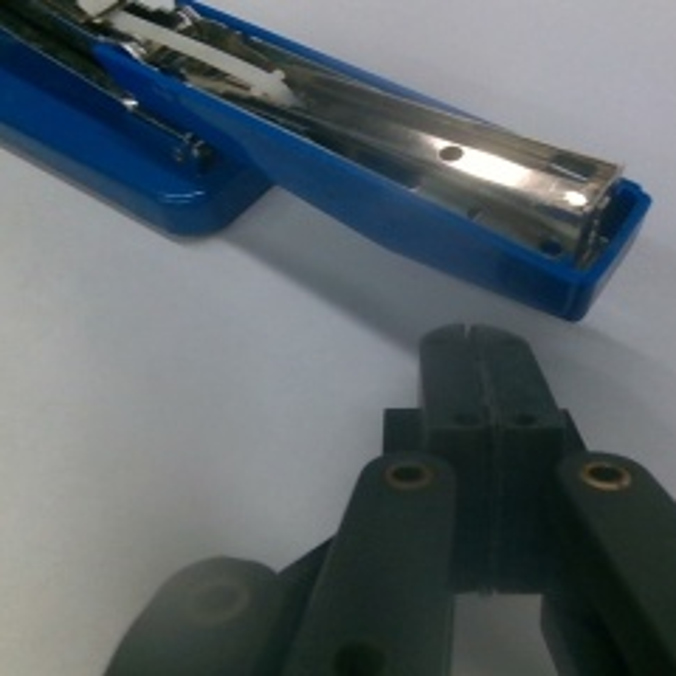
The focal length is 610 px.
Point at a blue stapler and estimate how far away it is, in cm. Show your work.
Pixel: (184, 111)
Edge pixels: (203, 233), (278, 38)
Apparent span = √((278 - 203)² + (233 - 38)²) = 209 px
True span ≈ 4.4 cm
Distance from the camera = focal length × true span / apparent span = 610 × 4.4 / 209 = 12.8 cm
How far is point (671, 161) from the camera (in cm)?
15.4
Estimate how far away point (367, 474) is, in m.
0.070
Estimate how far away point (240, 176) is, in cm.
13.8
